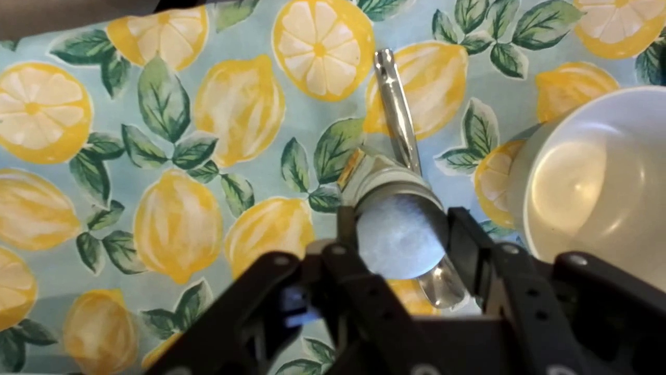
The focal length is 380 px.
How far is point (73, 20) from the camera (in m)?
0.29
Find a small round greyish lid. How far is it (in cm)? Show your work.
Position in the image: (401, 248)
Edge pixels: (399, 194), (401, 278)
Apparent span = sqrt((401 - 399)**2 + (278 - 194)**2) = 84 px
Physical span ~ 3.9 cm
Depth = focal length * physical span / apparent span = 380 * 3.9 / 84 = 17.6 cm
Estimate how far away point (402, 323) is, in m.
0.09
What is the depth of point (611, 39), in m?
0.29
